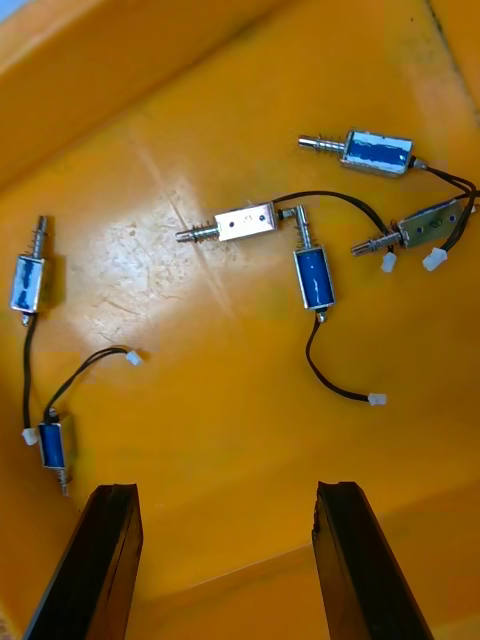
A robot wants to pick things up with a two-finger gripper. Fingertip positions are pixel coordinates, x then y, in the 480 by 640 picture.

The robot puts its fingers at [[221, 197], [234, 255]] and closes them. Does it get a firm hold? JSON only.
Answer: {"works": true}

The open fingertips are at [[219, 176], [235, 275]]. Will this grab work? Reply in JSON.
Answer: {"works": true}

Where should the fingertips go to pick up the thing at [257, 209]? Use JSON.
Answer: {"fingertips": [[217, 192], [233, 262]]}

